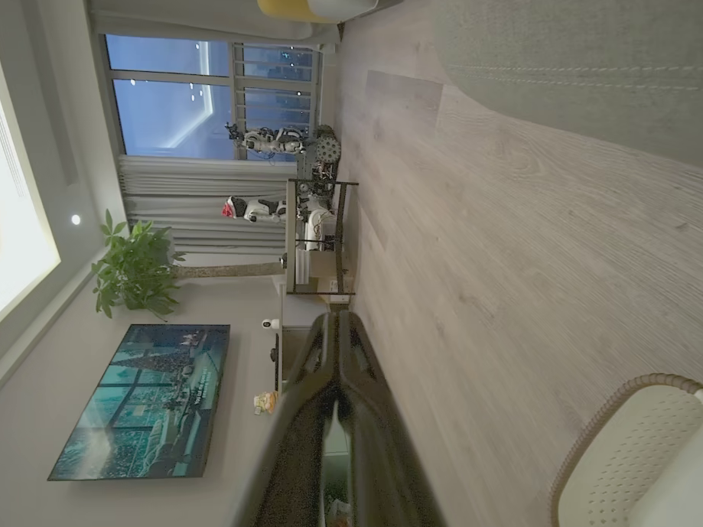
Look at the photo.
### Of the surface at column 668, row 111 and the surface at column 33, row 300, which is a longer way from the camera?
surface at column 33, row 300

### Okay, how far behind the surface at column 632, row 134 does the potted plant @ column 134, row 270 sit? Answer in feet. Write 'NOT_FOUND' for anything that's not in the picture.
9

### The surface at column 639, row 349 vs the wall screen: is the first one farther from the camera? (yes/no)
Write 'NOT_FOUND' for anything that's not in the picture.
no

